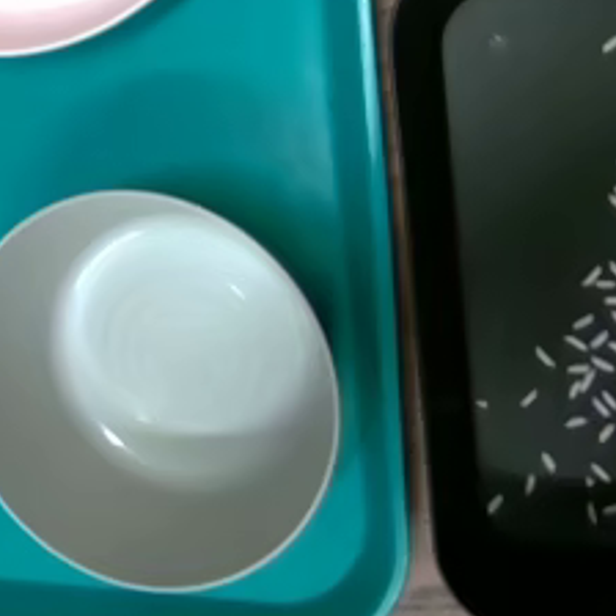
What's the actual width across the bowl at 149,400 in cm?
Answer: about 12.4 cm
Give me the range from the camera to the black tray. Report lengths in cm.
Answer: about 26.3 cm
